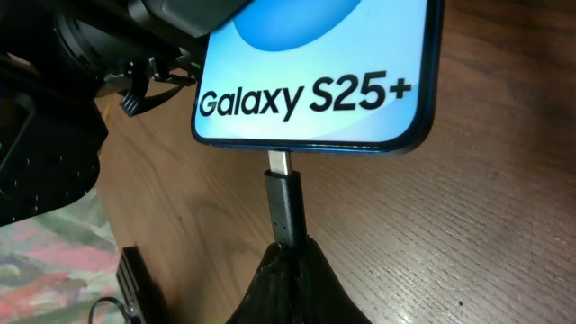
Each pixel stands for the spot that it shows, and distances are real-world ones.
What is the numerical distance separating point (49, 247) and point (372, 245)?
37.32 inches

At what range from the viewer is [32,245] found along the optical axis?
30.25 inches

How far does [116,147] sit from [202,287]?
1.513 ft

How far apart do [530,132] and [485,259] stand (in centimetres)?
6.9

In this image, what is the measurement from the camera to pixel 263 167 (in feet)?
0.944

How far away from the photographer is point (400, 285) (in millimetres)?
183

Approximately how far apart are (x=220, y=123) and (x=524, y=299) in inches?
6.51

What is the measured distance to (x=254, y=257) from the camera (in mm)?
286

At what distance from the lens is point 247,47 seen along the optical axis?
0.082m

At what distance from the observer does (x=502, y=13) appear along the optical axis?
15.6cm

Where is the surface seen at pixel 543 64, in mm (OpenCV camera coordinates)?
(127, -48, 143)

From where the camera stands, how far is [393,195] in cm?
19.2

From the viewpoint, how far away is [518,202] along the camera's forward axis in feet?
0.475

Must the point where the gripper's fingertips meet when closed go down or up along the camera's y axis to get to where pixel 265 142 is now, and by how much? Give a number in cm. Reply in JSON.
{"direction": "up", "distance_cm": 4.0}

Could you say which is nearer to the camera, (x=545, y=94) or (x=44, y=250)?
(x=545, y=94)

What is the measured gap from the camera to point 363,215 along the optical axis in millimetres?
206

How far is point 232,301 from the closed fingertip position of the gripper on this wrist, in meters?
0.245

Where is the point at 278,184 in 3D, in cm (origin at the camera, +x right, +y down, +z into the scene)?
(-0.2, 0.7, 8.5)

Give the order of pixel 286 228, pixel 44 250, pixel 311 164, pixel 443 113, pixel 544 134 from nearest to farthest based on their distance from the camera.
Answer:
pixel 286 228, pixel 544 134, pixel 443 113, pixel 311 164, pixel 44 250

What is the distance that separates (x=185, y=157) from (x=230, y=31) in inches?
13.64

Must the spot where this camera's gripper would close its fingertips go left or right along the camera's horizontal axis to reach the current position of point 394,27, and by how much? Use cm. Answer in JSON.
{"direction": "right", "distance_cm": 2.1}

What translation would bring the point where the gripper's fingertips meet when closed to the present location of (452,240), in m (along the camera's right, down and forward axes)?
(0.095, 0.011, 0.070)

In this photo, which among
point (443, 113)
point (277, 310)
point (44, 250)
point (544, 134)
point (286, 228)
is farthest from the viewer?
point (44, 250)

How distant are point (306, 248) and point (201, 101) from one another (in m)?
0.057

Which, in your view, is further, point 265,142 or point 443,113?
point 443,113

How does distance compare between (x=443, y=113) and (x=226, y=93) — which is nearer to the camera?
(x=226, y=93)

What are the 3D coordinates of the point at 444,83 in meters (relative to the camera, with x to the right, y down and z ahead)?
(0.096, -0.047, 0.174)
